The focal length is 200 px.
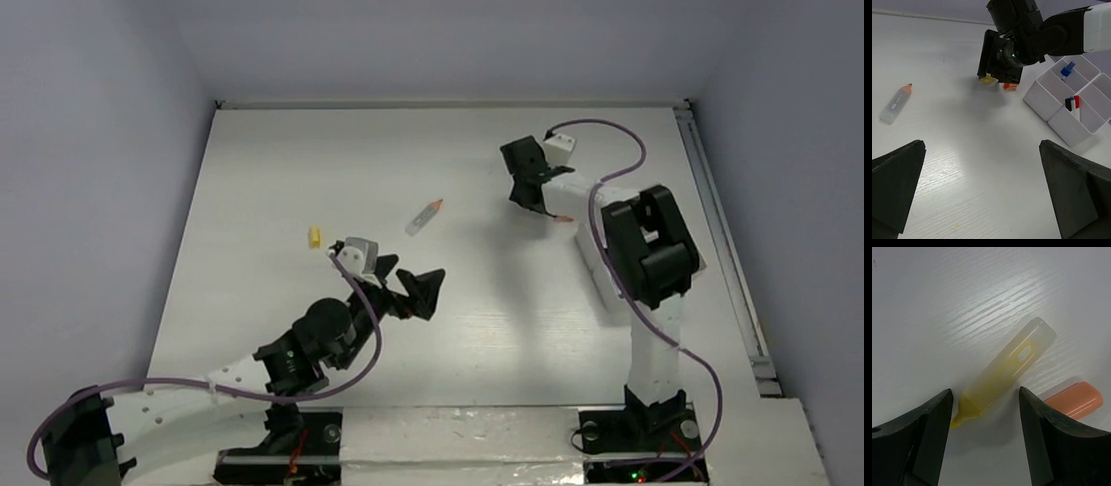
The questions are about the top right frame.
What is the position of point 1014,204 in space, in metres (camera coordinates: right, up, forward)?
(0.041, -0.150, 0.339)

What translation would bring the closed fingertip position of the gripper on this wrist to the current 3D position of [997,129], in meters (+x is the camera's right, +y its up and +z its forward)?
(0.020, -0.004, 0.280)

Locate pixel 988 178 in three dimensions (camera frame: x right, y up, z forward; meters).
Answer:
(-0.005, -0.106, 0.350)

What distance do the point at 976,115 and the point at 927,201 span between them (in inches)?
8.08

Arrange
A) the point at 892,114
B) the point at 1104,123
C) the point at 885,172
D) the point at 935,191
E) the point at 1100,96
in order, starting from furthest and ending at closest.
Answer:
the point at 1100,96
the point at 1104,123
the point at 892,114
the point at 935,191
the point at 885,172

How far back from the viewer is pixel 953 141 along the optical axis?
1.202ft

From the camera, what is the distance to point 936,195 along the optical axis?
297mm

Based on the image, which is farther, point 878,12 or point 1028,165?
point 878,12

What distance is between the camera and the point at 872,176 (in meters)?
0.08

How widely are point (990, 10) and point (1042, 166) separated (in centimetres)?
31.7

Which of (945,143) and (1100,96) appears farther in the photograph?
(1100,96)

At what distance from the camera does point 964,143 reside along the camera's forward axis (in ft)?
1.23

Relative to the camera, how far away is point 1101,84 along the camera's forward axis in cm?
51.4

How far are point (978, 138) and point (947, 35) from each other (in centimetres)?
35.2

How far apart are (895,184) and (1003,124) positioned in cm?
35.0

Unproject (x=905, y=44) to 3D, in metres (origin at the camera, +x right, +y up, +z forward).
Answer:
(-0.211, 0.182, 0.473)

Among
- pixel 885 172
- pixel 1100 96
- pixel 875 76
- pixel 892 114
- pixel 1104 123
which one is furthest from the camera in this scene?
pixel 1100 96

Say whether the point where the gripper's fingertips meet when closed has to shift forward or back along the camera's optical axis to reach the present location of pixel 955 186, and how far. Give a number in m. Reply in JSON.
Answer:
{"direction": "forward", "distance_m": 0.168}

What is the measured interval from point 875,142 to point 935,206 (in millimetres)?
139

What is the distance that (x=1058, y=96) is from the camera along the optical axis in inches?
19.75

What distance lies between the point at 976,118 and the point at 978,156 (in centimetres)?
9.2

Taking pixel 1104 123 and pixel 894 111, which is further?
pixel 1104 123

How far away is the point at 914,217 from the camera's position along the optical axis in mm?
267

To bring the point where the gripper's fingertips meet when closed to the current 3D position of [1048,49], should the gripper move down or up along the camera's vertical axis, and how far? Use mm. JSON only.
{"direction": "up", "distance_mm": 122}

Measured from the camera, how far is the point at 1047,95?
0.47m

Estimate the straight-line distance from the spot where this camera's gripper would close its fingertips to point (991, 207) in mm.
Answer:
213

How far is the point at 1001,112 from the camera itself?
46.7cm
